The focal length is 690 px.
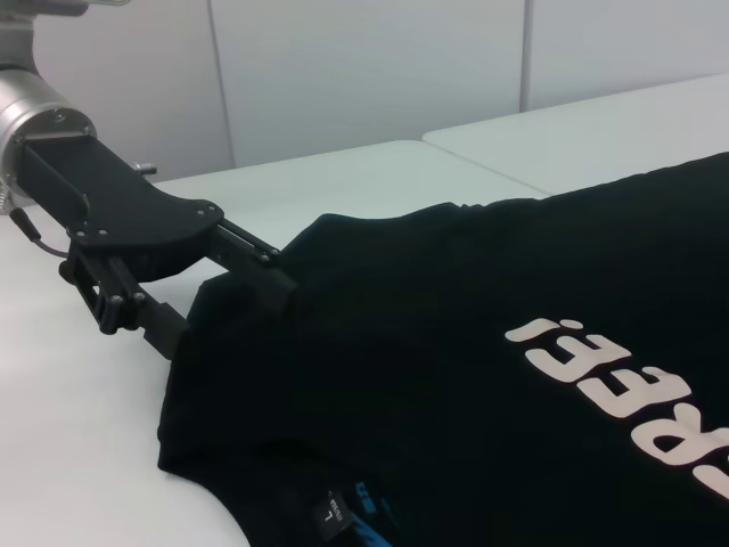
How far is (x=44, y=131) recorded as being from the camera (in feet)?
1.275

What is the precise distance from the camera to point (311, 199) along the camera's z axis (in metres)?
0.664

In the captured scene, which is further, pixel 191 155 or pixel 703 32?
pixel 703 32

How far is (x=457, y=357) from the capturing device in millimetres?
402

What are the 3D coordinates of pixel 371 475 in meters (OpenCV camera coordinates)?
(0.000, 0.091, 0.315)

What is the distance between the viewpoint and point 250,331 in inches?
17.15

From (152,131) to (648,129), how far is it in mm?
579

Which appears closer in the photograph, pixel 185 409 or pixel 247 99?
pixel 185 409

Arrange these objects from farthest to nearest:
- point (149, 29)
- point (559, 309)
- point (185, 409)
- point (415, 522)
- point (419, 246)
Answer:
point (149, 29), point (419, 246), point (559, 309), point (185, 409), point (415, 522)

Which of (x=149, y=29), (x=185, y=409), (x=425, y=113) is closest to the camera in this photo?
(x=185, y=409)

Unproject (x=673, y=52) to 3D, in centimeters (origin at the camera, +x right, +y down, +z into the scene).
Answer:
(43.2, -31.8, 99.7)

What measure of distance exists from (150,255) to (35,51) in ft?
1.650

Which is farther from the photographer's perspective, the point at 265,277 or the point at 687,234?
the point at 687,234

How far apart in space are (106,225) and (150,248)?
0.025 metres

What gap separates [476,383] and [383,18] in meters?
0.593

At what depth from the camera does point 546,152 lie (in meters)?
0.760

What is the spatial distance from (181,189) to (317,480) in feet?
1.545

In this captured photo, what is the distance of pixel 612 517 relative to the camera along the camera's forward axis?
28.6cm

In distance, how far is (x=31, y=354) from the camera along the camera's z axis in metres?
0.435

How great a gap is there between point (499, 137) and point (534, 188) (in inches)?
7.31

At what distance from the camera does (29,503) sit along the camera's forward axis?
1.048 ft

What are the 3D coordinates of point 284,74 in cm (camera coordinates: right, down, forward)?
(-10.4, -24.0, 82.8)

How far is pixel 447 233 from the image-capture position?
1.825 feet
